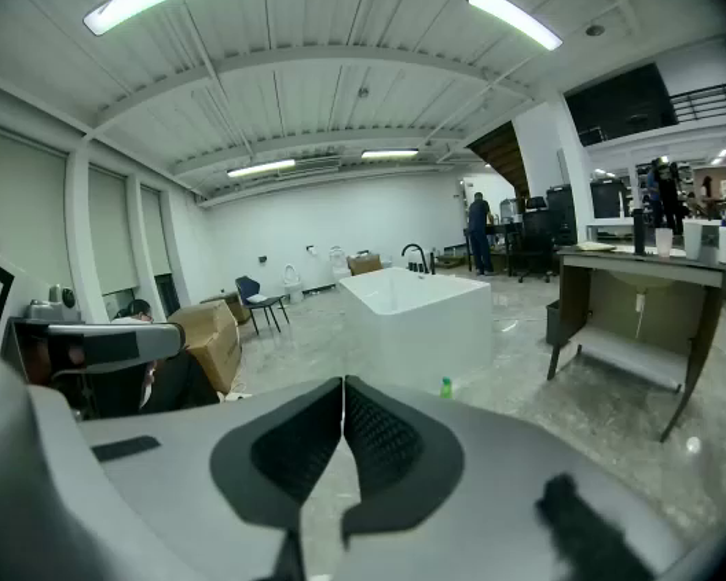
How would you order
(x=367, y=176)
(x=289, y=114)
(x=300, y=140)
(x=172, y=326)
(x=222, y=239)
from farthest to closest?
(x=367, y=176) → (x=222, y=239) → (x=300, y=140) → (x=289, y=114) → (x=172, y=326)

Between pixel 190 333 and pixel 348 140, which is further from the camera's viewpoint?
pixel 348 140

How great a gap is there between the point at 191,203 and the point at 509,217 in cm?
684.9

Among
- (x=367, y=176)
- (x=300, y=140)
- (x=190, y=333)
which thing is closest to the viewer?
(x=190, y=333)

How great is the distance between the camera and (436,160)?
4.710 m

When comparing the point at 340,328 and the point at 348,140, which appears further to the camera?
the point at 348,140

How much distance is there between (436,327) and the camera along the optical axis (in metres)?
1.157

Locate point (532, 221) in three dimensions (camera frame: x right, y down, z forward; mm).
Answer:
(2811, -1073, 2819)

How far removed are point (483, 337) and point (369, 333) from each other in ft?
2.513

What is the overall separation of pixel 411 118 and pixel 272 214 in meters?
3.537

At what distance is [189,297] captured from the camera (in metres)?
2.868

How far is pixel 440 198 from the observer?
5.286m

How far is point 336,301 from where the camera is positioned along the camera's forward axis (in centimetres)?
386.8

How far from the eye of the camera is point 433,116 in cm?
292.9

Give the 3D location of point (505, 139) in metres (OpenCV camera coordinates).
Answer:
(3.113, -3.138, 3.345)

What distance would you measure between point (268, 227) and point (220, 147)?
2092mm

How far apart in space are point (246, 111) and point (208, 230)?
10.337 feet

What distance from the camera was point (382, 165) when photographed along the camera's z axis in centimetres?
468.9

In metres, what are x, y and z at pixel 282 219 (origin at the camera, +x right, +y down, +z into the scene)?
(-1.859, -1.659, 4.425)

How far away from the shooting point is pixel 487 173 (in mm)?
5203

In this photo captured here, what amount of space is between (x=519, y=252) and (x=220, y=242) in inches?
236.48

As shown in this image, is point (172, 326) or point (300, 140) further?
point (300, 140)

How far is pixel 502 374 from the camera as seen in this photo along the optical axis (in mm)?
1204
